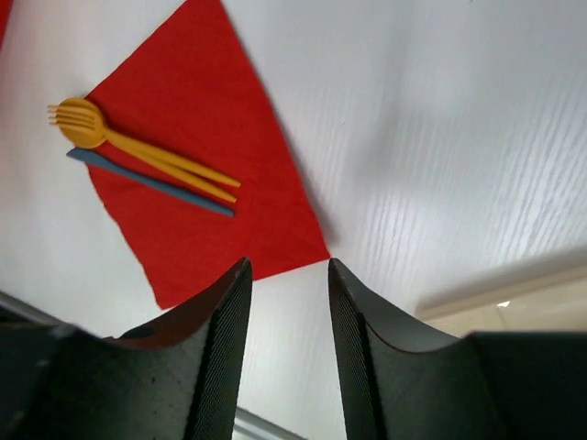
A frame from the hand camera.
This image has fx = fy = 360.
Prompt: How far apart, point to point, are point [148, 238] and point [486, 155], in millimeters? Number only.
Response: 287

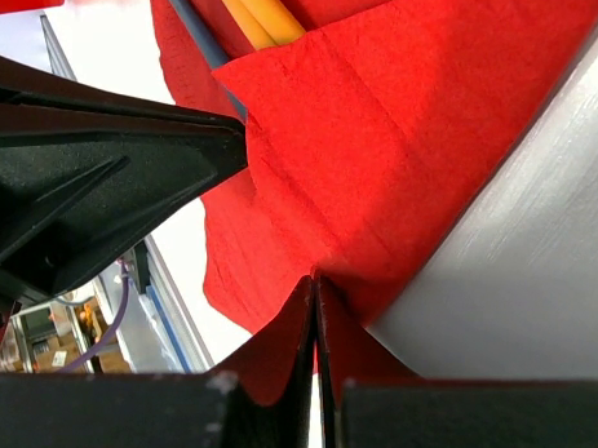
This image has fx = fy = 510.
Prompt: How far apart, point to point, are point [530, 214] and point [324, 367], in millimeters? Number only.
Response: 42

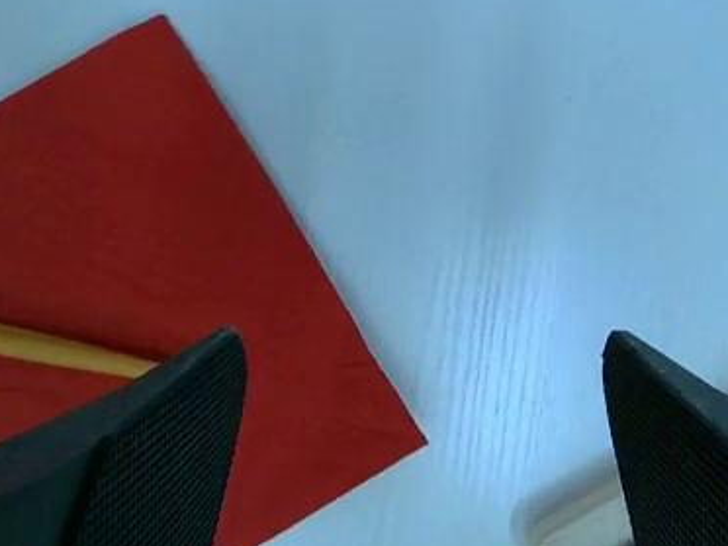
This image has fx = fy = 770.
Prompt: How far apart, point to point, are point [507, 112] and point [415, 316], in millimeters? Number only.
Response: 93

